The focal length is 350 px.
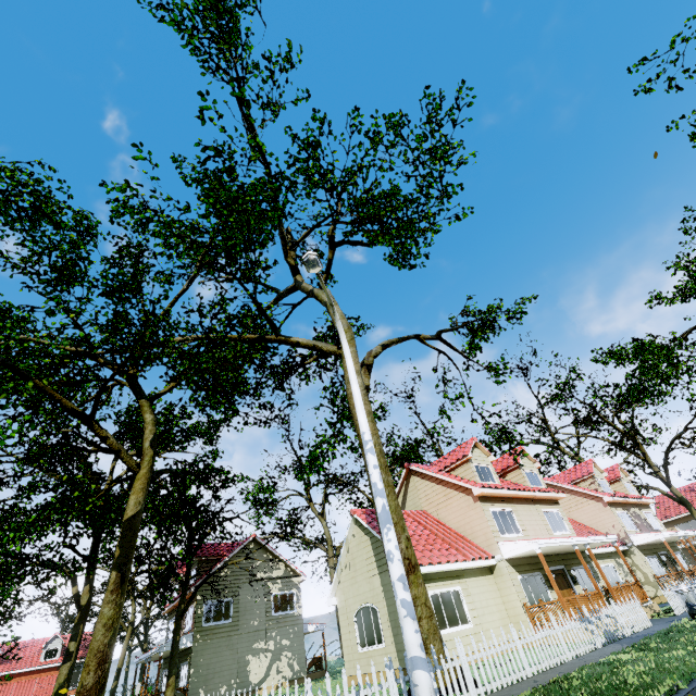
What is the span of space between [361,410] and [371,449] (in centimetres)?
97

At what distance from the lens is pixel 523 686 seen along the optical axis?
8.34 meters

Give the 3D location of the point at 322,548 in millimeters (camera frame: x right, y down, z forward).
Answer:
(-3559, 27945, 48469)

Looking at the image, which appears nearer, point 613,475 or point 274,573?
point 274,573

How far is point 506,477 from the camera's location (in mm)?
22750

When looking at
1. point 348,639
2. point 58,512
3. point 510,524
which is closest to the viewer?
point 58,512

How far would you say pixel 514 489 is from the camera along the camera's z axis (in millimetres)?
19672

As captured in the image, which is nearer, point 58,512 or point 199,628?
point 58,512

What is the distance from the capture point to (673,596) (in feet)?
52.3

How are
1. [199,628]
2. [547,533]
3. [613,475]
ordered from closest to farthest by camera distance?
[547,533] < [199,628] < [613,475]

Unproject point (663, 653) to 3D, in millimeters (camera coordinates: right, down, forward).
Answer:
(7709, 7444, 8492)

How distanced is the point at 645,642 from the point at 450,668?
22.1 ft

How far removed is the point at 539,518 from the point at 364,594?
1104cm

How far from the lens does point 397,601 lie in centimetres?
571

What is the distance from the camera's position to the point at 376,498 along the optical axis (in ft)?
22.1

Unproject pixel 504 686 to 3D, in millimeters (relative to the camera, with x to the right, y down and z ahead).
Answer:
(3903, 8472, 8703)

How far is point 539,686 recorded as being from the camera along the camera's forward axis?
7707 millimetres

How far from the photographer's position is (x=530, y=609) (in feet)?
49.2

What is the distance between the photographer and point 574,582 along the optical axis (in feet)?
59.0

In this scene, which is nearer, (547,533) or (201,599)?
(547,533)

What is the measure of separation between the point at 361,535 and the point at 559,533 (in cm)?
1189

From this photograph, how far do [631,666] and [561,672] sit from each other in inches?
81.8

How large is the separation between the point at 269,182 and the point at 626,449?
1741 inches
